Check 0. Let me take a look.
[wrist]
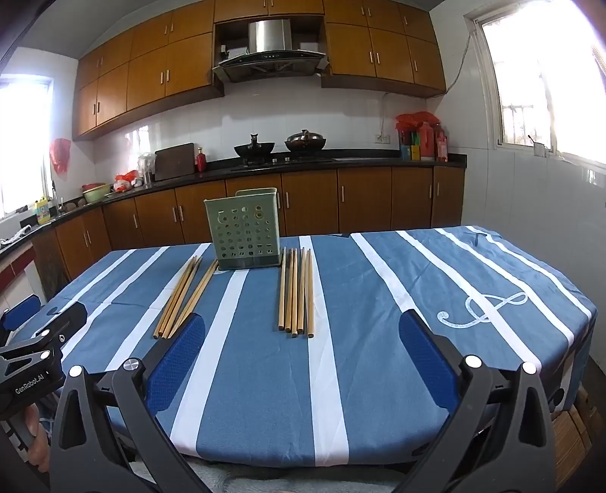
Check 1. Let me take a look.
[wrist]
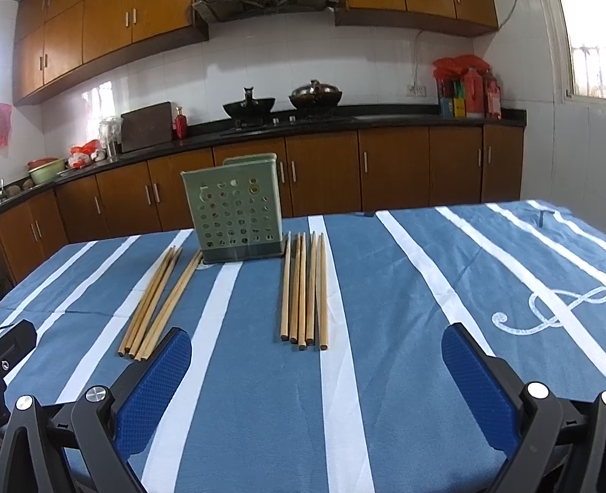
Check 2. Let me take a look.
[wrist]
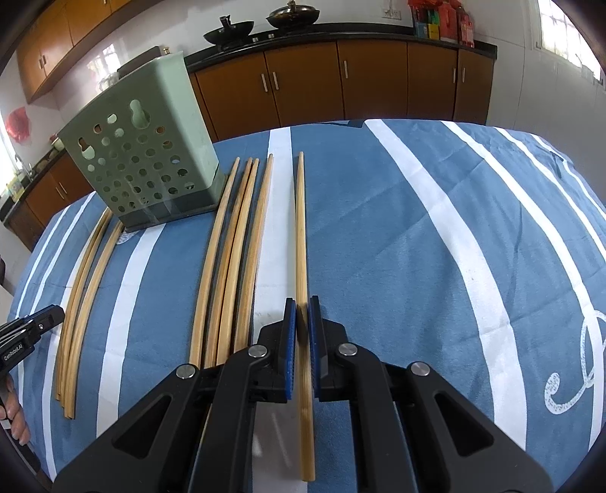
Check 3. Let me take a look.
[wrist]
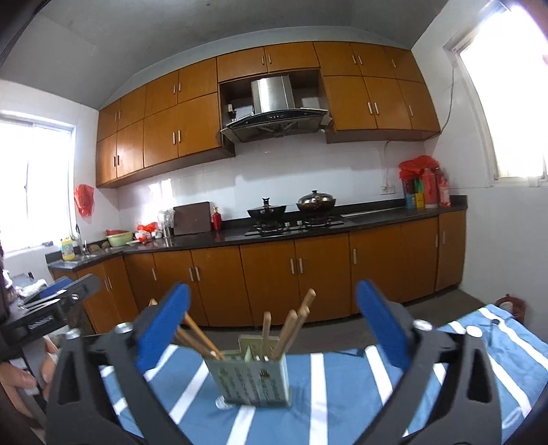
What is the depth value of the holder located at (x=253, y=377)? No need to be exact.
1 ft

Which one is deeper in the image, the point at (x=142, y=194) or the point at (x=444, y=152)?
the point at (x=142, y=194)

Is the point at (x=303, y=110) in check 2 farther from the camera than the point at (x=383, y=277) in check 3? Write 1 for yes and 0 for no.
0

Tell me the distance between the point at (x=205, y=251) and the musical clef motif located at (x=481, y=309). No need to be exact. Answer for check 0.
2 ft

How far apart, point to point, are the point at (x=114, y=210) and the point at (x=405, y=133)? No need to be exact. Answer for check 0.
9 ft

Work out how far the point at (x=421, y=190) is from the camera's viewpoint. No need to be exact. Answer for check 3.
5 ft

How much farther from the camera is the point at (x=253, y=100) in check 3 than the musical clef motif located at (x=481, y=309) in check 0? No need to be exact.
4 ft

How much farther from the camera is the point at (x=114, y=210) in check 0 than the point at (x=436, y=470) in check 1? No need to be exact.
4 ft

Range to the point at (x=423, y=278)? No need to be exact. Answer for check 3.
5 ft

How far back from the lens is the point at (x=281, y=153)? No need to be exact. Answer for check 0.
6 ft

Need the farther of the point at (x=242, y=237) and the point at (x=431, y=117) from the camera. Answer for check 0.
the point at (x=431, y=117)

